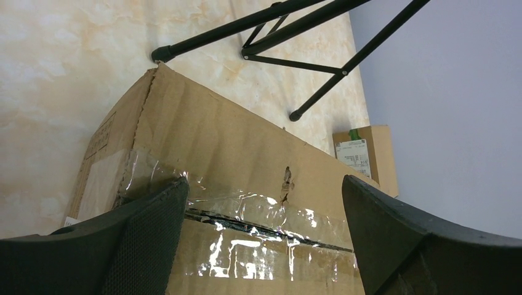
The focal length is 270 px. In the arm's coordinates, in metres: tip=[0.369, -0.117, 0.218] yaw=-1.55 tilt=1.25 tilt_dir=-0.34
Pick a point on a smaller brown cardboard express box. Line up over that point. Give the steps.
Smaller brown cardboard express box: pixel (171, 120)
Going straight down, the gripper lands at: (236, 184)
Offset right in the image ≈ -0.046 m
Offset up in the image ≈ 0.030 m
Image right, in the arm's axes = (cos(yaw), sin(yaw)) = (cos(-1.55), sin(-1.55)) = (0.021, -1.000)
Image up, in the arm's axes = (-sin(yaw), cos(yaw)) = (1.000, 0.021)
Move = offset right * image right + offset up * image up = -0.046 * (0.021, -1.000) + 0.030 * (1.000, 0.021) = (0.029, 0.047) m
Goal = tip + move = (0.369, -0.117) + (0.029, 0.047) = (0.398, -0.070) m
Distance to move = sqrt(0.029^2 + 0.047^2) = 0.055 m
Lined up before moving (within 0.02 m)? 0.055 >= 0.02, so no
